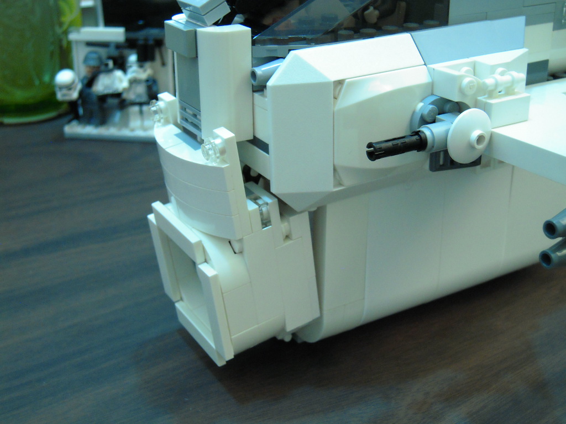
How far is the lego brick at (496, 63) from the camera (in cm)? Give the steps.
Endpoints: (474, 72), (527, 62)
Physical span ≈ 1.7 cm
Apparent span = √((527 − 474)² + (72 − 62)²) = 54 px
Focal length ≈ 820 px
Distance = focal length × physical span / apparent span = 820 × 1.7 / 54 = 25.8 cm
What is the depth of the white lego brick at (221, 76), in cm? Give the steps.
Endpoints: (234, 25), (237, 141)
Physical span ≈ 3.3 cm
Apparent span = √((237 − 234)² + (141 − 25)²) = 116 px
Distance = focal length × physical span / apparent span = 820 × 3.3 / 116 = 23.3 cm
